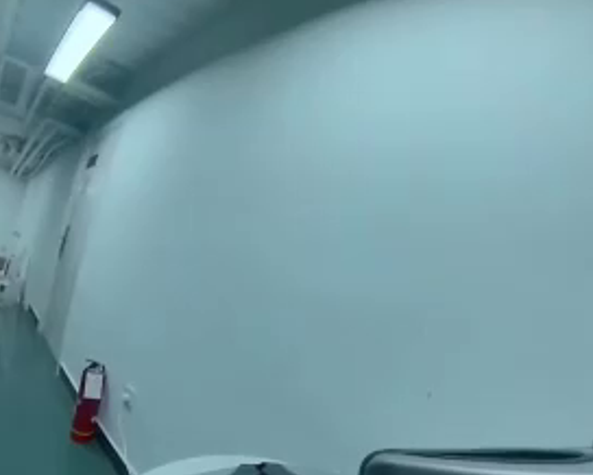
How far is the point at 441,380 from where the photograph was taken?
2.031 ft

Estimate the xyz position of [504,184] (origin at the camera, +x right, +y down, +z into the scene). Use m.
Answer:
(0.451, -0.130, 0.676)

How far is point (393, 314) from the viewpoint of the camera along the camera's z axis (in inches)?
28.86

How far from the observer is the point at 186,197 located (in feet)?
4.722

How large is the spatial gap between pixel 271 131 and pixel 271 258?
488 millimetres

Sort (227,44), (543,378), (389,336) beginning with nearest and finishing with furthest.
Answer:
1. (543,378)
2. (389,336)
3. (227,44)

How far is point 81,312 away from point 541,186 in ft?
8.061

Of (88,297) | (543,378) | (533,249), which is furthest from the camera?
(88,297)

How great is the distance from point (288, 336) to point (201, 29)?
2043 mm

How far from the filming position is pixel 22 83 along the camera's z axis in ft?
8.511

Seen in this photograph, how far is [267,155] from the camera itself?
1.177 metres

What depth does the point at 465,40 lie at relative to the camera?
838 millimetres

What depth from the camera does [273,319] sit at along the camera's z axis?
0.935 m

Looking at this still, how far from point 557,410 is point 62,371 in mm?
2791

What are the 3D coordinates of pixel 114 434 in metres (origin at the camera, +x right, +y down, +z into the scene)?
(-0.917, 0.965, 1.308)

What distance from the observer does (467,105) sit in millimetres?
783

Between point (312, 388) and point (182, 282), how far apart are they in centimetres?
73.9

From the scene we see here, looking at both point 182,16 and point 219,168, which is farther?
point 182,16

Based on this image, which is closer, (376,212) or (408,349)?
(408,349)

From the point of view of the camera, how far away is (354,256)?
84.4cm

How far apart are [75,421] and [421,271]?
1.801 m

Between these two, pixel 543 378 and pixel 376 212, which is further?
pixel 376 212

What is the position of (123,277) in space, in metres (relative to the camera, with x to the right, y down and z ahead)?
(-0.940, 0.194, 1.642)
